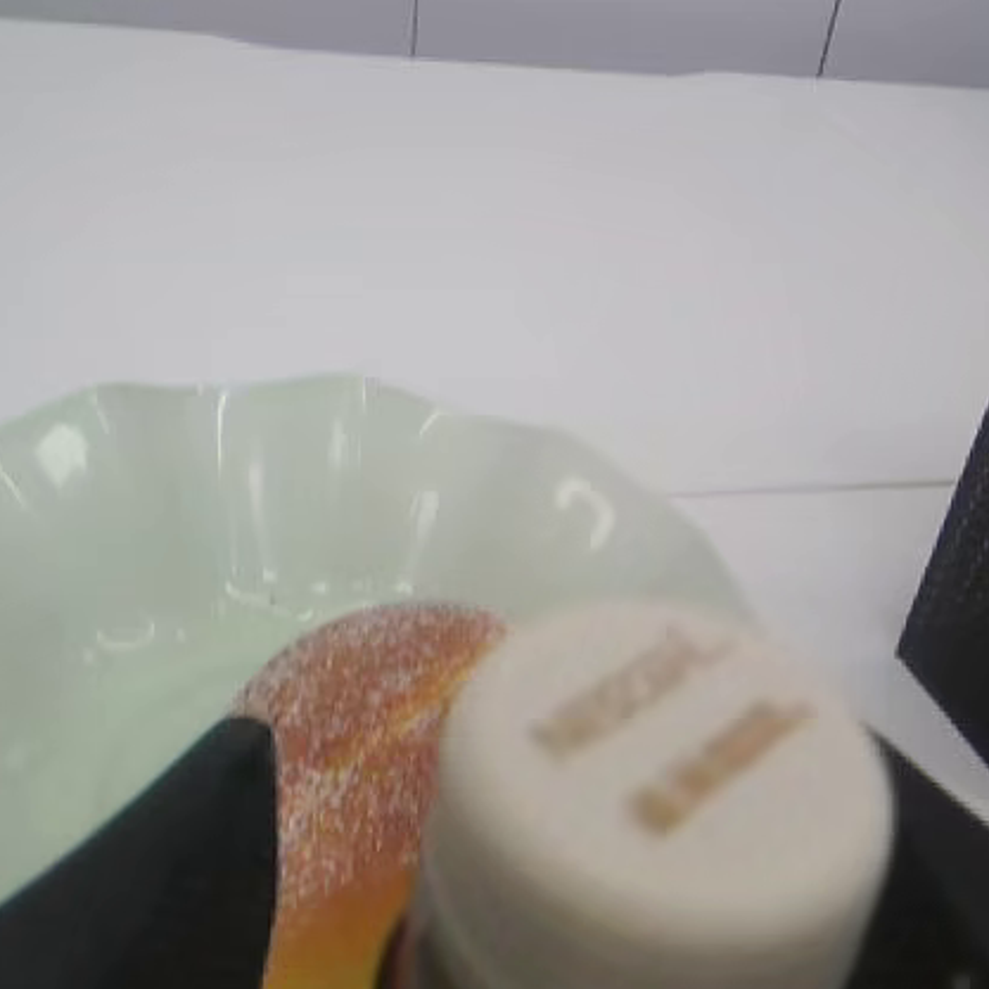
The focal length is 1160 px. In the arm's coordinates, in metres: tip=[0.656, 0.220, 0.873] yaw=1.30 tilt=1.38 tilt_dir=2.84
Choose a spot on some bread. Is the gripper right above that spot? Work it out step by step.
Bread: at (354, 700)
Going straight down, the gripper lands: below the picture
Gap right in the picture ≈ -0.024 m
Gap up in the picture ≈ 0.086 m
Picture right, in the arm's axes = (cos(yaw), sin(yaw)) = (cos(1.30), sin(1.30)) = (0.267, 0.964)
Picture up, in the arm's axes = (-sin(yaw), cos(yaw)) = (-0.964, 0.267)
Move = gap right × picture right + gap up × picture up = -0.024 × (0.267, 0.964) + 0.086 × (-0.964, 0.267) = (-0.089, 0.000) m
Goal = tip + move = (0.656, 0.220) + (-0.089, 0.000) = (0.567, 0.220) m
Distance to move = √((-0.089)² + 0.000²) = 0.089 m
Lined up (within 0.02 m)? 0.089 ≥ 0.02, so no
